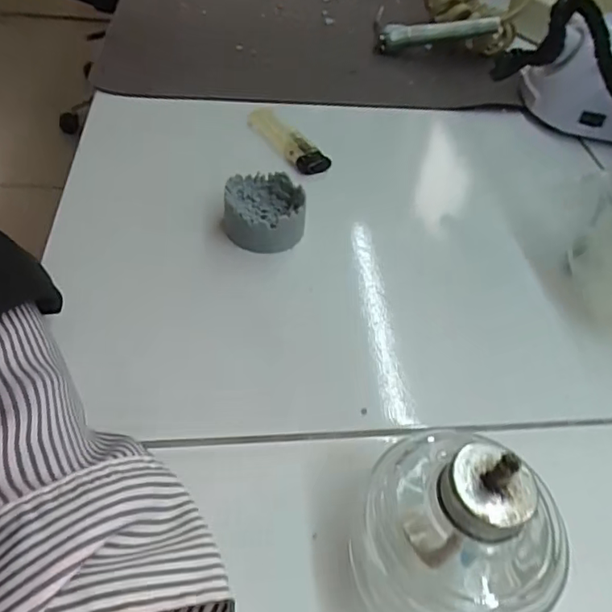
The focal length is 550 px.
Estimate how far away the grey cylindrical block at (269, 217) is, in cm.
33.8
